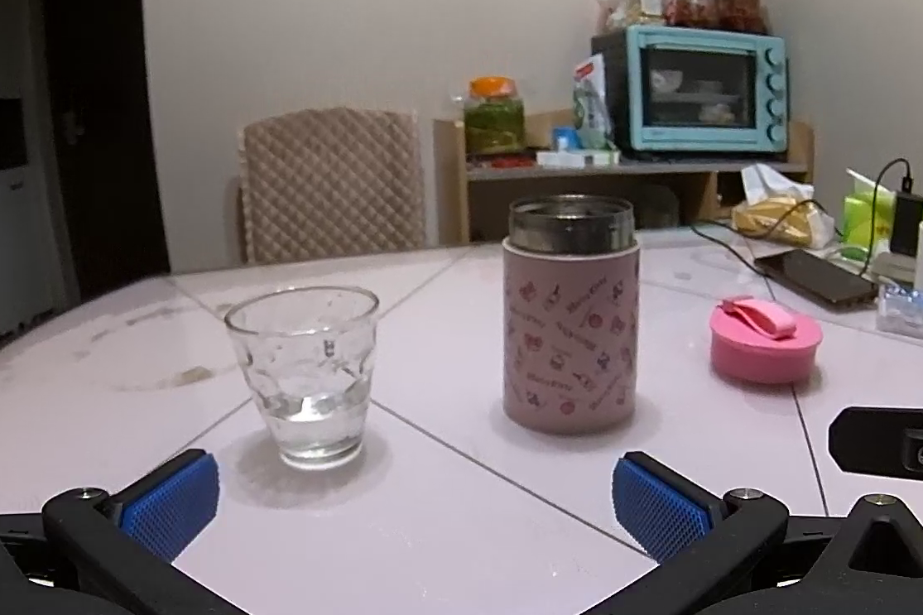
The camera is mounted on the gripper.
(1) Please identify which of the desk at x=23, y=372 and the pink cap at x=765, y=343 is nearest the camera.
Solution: pink cap
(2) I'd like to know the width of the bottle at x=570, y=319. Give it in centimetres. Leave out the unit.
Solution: 8.0
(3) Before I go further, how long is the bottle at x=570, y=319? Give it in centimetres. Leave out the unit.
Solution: 14.7
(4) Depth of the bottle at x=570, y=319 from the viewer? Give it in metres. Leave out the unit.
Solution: 0.336
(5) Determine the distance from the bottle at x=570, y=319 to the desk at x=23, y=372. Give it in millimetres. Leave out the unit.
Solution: 483
